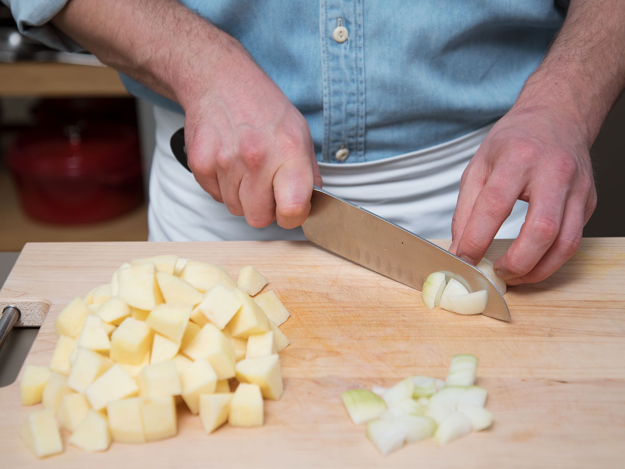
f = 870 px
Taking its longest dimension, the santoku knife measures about 29.3 cm.
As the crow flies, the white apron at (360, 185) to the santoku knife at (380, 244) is 11.0 cm.
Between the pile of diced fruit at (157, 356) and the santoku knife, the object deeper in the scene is the santoku knife.
